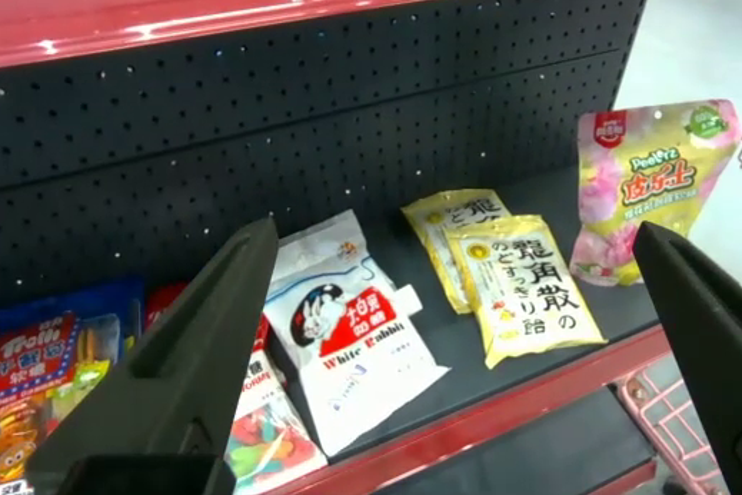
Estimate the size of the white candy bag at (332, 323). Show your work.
Physical size ≈ 21.5 cm
Endpoints: (283, 240), (388, 416)
Apparent size = √((388 - 283)² + (416 - 240)²) = 205 px
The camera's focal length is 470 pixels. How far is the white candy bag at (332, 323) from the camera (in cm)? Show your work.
Distance from the camera = focal length × physical size / apparent size = 470 × 21.5 / 205 = 49.3 cm
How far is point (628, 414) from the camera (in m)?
0.841
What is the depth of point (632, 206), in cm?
49.3
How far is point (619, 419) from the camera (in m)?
0.835
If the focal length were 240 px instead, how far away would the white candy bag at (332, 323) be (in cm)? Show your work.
Distance from the camera = focal length × physical size / apparent size = 240 × 21.5 / 205 = 25.2 cm
